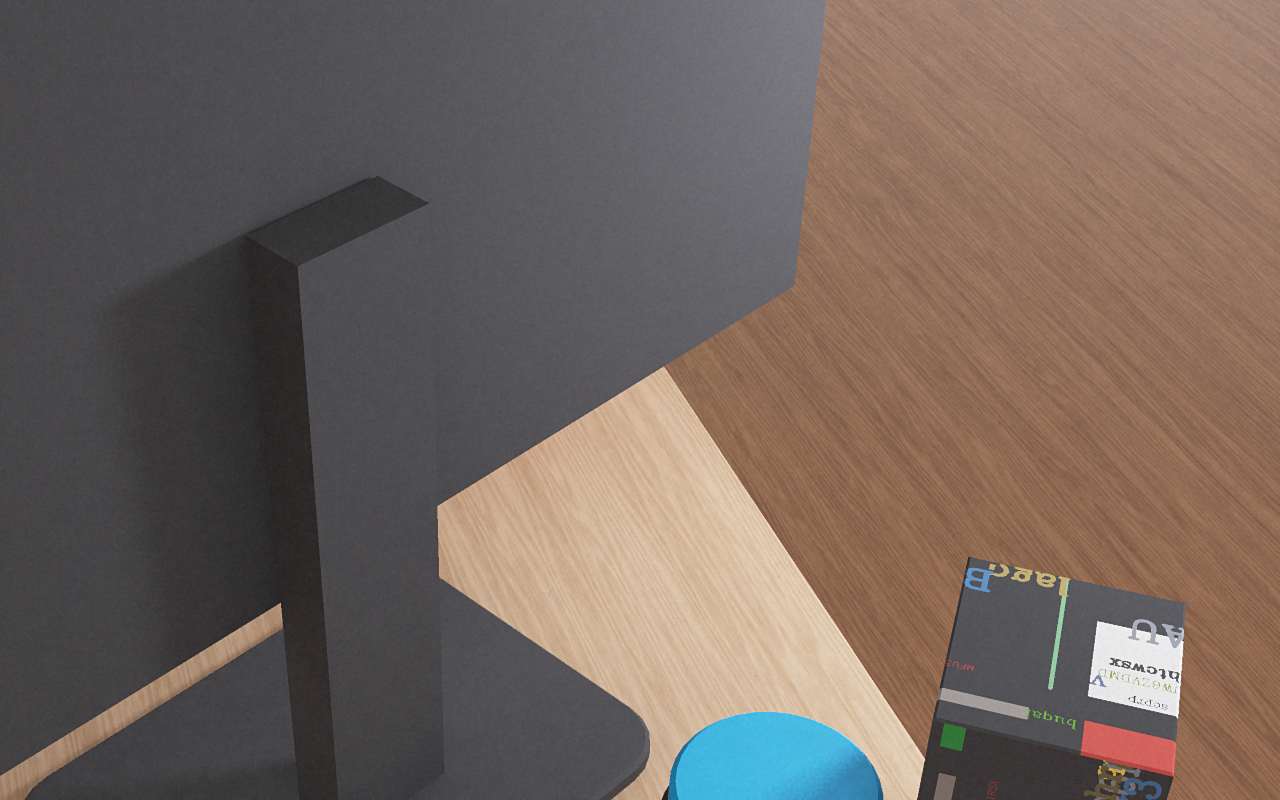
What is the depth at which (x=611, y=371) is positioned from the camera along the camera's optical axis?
780mm

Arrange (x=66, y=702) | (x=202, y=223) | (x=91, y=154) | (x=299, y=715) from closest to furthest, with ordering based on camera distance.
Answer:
(x=91, y=154) < (x=202, y=223) < (x=66, y=702) < (x=299, y=715)

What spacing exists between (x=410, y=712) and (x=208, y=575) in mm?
120

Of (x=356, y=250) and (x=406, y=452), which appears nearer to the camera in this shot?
(x=356, y=250)

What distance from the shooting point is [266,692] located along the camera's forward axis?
797mm

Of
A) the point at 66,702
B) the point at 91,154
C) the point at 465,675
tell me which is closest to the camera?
the point at 91,154

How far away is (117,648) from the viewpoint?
62.3 cm

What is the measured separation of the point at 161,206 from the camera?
555 mm

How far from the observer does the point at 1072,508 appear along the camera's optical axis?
2.316m

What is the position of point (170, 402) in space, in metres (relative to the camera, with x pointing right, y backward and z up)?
(-0.150, -0.592, -0.001)

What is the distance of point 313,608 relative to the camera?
2.167 feet

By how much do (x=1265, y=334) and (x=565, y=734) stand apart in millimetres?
2099

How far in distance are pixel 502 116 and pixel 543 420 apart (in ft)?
0.488

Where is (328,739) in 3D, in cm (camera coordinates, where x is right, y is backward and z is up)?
(-11.7, -69.7, -12.7)

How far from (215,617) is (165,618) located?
0.023m

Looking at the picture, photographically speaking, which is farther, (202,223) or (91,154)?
(202,223)

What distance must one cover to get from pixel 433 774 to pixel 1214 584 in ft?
5.399

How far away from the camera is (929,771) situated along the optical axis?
0.549m

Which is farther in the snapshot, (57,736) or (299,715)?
(299,715)

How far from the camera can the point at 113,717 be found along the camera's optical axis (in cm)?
79.5

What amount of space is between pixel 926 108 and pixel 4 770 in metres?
2.732

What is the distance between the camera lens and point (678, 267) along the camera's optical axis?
78.5cm

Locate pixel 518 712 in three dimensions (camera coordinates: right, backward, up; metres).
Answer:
(-0.052, -0.794, -0.133)
